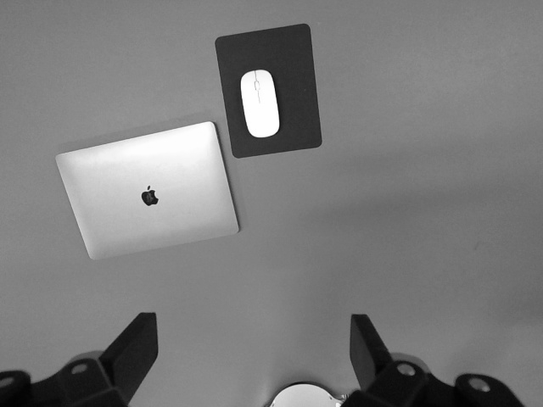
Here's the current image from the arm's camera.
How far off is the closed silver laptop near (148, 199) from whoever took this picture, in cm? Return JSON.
{"result_cm": 61.7}
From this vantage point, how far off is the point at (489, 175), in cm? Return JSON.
{"result_cm": 60.6}
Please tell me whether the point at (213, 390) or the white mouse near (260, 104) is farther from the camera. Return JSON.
{"result": "point at (213, 390)"}
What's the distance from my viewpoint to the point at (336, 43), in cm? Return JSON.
{"result_cm": 56.0}
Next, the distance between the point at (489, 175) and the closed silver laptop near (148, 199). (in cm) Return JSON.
{"result_cm": 63.8}
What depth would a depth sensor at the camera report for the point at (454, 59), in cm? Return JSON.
{"result_cm": 56.2}
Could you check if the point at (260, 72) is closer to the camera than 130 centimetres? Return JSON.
{"result": true}
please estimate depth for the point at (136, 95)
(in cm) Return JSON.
{"result_cm": 58.2}
